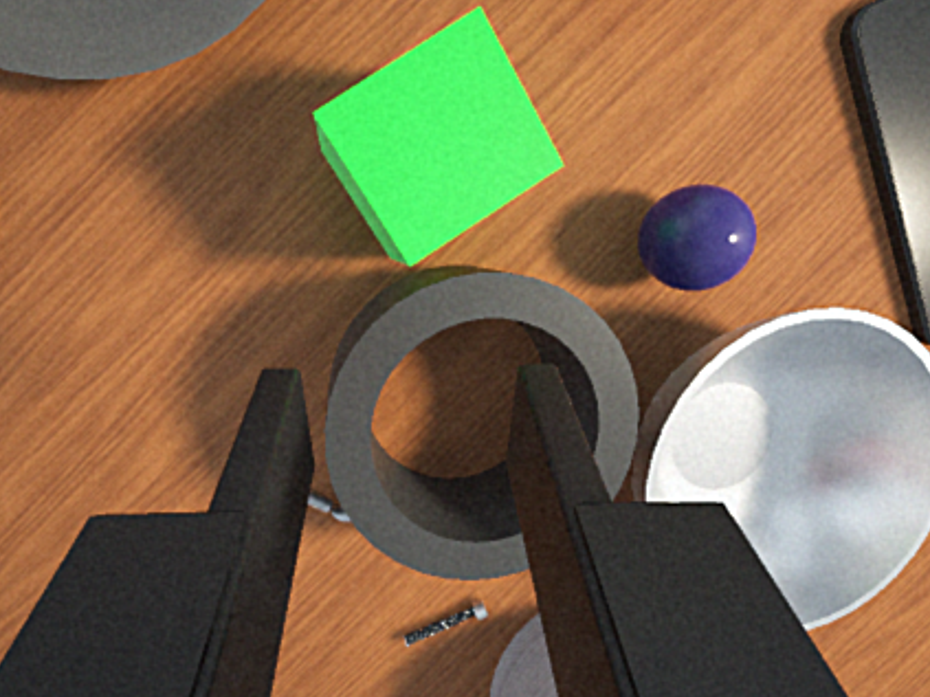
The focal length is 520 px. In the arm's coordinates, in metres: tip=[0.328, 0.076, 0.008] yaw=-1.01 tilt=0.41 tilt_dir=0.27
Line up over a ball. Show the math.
Ball: pixel (698, 238)
Where the gripper would land: (378, 333)
Error right in the image ≈ 0.111 m
Error up in the image ≈ 0.027 m
Image right, in the arm's axes = (cos(yaw), sin(yaw)) = (cos(-1.01), sin(-1.01)) = (0.532, -0.847)
Image up, in the arm's axes = (-sin(yaw), cos(yaw)) = (0.847, 0.532)
Move = error right * image right + error up * image up = 0.111 * (0.532, -0.847) + 0.027 * (0.847, 0.532) = (0.082, -0.080) m
New position = tip + move = (0.328, 0.076) + (0.082, -0.080) = (0.410, -0.004) m
Length of the move = sqrt(0.082^2 + (-0.080)^2) = 0.115 m
Lined up already (within 0.02 m)? 0.115 >= 0.02, so no
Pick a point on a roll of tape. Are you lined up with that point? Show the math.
Roll of tape: pixel (480, 502)
Where the gripper would land: (378, 333)
Error right in the image ≈ 0.039 m
Error up in the image ≈ -0.072 m
Image right, in the arm's axes = (cos(yaw), sin(yaw)) = (cos(-1.01), sin(-1.01)) = (0.532, -0.847)
Image up, in the arm's axes = (-sin(yaw), cos(yaw)) = (0.847, 0.532)
Move = error right * image right + error up * image up = 0.039 * (0.532, -0.847) + (-0.072) * (0.847, 0.532) = (-0.040, -0.071) m
New position = tip + move = (0.328, 0.076) + (-0.040, -0.071) = (0.288, 0.005) m
Length of the move = sqrt((-0.040)^2 + (-0.071)^2) = 0.081 m
Lined up (within 0.02 m)? 0.081 >= 0.02, so no
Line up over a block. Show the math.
Block: pixel (436, 139)
Where the gripper would land: (378, 333)
Error right in the image ≈ 0.016 m
Error up in the image ≈ 0.054 m
Image right, in the arm's axes = (cos(yaw), sin(yaw)) = (cos(-1.01), sin(-1.01)) = (0.532, -0.847)
Image up, in the arm's axes = (-sin(yaw), cos(yaw)) = (0.847, 0.532)
Move = error right * image right + error up * image up = 0.016 * (0.532, -0.847) + 0.054 * (0.847, 0.532) = (0.054, 0.015) m
New position = tip + move = (0.328, 0.076) + (0.054, 0.015) = (0.382, 0.091) m
Length of the move = sqrt(0.054^2 + 0.015^2) = 0.056 m
Lined up already (within 0.02 m)? 0.056 >= 0.02, so no
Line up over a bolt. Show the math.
Bolt: pixel (447, 623)
Where the gripper would land: (378, 333)
Error right in the image ≈ 0.030 m
Error up in the image ≈ -0.137 m
Image right, in the arm's axes = (cos(yaw), sin(yaw)) = (cos(-1.01), sin(-1.01)) = (0.532, -0.847)
Image up, in the arm's axes = (-sin(yaw), cos(yaw)) = (0.847, 0.532)
Move = error right * image right + error up * image up = 0.030 * (0.532, -0.847) + (-0.137) * (0.847, 0.532) = (-0.100, -0.098) m
New position = tip + move = (0.328, 0.076) + (-0.100, -0.098) = (0.228, -0.022) m
Length of the move = sqrt((-0.100)^2 + (-0.098)^2) = 0.140 m
Lined up already (within 0.02 m)? 0.140 >= 0.02, so no
